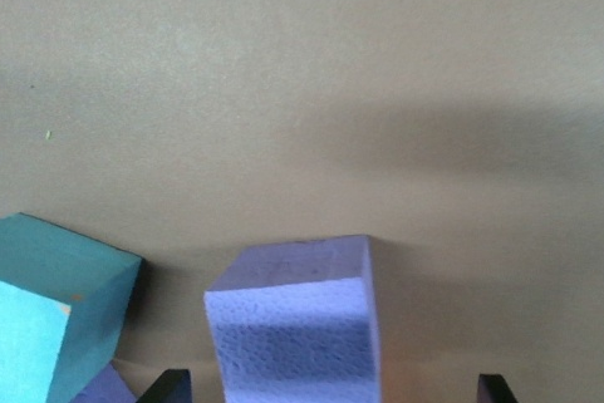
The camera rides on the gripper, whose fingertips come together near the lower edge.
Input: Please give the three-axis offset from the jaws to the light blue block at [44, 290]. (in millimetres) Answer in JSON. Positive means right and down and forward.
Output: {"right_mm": -111, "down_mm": -32, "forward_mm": 20}
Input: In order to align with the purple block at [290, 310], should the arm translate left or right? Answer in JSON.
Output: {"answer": "left"}
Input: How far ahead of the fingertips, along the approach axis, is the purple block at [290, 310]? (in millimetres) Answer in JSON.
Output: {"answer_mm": 17}
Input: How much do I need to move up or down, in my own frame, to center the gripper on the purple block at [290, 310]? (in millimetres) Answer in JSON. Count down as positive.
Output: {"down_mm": -26}
